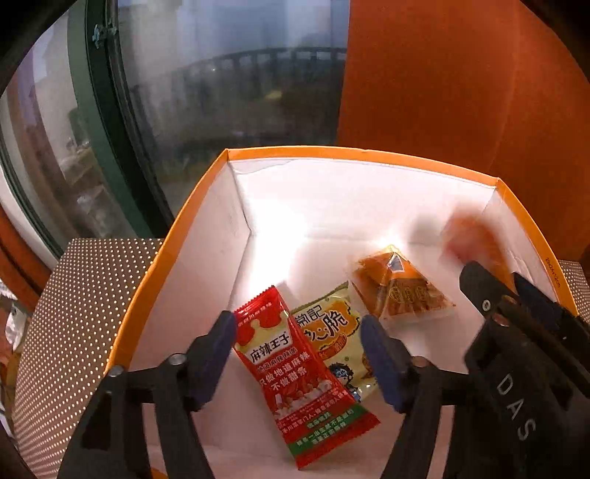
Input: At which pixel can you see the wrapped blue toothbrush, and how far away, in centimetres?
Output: I can't see the wrapped blue toothbrush here.
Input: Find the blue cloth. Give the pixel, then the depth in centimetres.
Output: I don't see the blue cloth anywhere in the frame.
